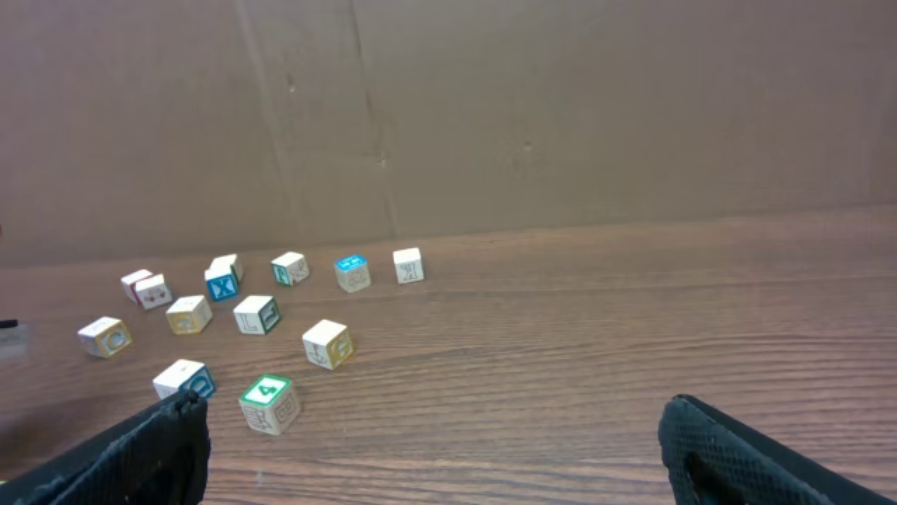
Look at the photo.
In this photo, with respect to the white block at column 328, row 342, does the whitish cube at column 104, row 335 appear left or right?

Left.

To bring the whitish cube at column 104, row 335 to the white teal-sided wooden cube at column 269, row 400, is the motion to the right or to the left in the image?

Right.

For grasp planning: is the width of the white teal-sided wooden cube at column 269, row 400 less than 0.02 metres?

No.

